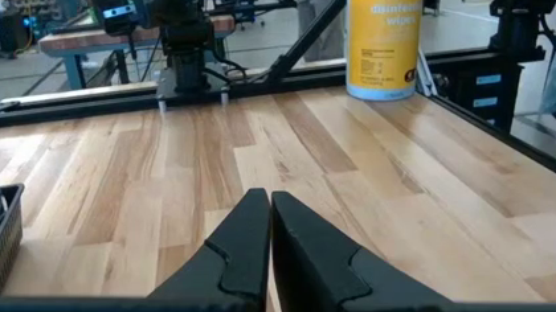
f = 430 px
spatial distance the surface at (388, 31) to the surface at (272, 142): 25.3 centimetres.
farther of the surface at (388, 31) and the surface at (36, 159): The surface at (388, 31).
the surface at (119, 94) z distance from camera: 78.4 centimetres.
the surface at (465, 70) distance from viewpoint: 83.3 centimetres.
